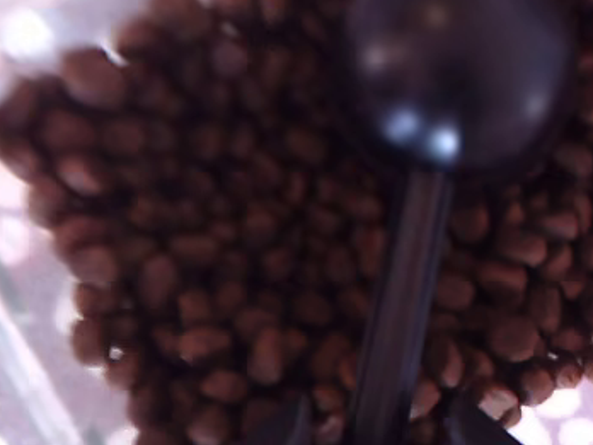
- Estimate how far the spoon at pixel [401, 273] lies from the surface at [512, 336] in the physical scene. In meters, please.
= 0.032
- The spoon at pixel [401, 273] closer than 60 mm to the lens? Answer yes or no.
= no
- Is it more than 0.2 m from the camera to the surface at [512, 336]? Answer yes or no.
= no
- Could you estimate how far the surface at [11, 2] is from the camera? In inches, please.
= 7.3
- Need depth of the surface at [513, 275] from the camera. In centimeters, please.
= 14.6
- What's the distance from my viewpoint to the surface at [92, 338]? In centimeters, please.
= 13.8
